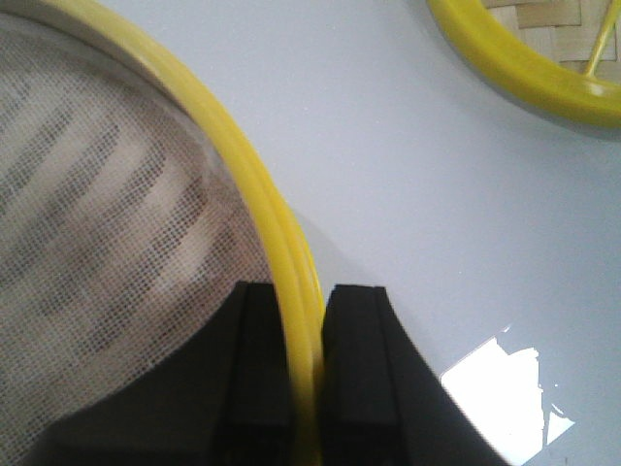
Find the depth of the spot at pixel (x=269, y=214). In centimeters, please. 9.5 cm.
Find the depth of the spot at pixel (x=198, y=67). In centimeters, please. 25.1 cm.
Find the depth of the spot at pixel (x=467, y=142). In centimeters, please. 24.7 cm.
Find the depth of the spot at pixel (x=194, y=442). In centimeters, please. 6.1 cm.
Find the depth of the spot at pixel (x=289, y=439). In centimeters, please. 7.3 cm.
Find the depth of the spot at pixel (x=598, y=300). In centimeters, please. 23.1 cm.
